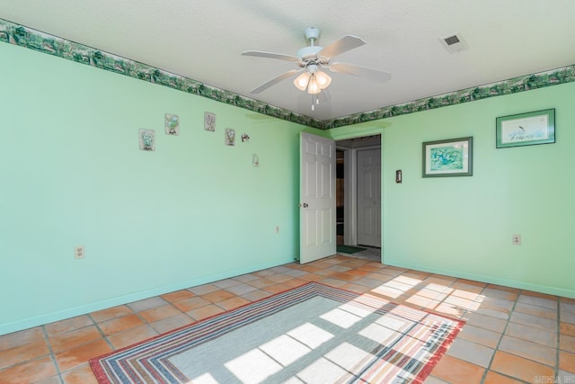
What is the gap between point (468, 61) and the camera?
277 cm

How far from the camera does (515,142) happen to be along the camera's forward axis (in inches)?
126

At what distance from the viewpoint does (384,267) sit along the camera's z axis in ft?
13.5

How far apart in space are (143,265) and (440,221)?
3.69 meters

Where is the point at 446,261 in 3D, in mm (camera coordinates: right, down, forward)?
(2115, 923, 3730)

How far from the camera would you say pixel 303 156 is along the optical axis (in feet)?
14.3

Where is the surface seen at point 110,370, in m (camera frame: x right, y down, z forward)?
(-1.10, 1.12, 1.75)

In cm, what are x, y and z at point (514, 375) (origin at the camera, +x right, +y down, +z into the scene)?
(136, 110, 168)

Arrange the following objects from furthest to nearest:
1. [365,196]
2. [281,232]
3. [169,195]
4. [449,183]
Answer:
[365,196] → [281,232] → [449,183] → [169,195]

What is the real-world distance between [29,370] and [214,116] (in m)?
2.78

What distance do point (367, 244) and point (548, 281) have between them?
3087 mm

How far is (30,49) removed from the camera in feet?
7.54

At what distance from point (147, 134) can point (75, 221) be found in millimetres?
1056

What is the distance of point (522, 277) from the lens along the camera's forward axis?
3191mm

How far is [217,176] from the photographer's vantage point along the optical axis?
11.6 feet

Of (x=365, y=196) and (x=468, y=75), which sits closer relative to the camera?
(x=468, y=75)

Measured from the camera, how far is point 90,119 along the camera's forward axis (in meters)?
2.58

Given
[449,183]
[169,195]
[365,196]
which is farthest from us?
[365,196]

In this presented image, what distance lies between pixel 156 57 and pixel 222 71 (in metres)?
0.64

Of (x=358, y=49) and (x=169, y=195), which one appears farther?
(x=169, y=195)

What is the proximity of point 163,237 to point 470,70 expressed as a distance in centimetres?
375

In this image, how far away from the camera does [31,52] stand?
2.30 m

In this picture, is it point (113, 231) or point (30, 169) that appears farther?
point (113, 231)
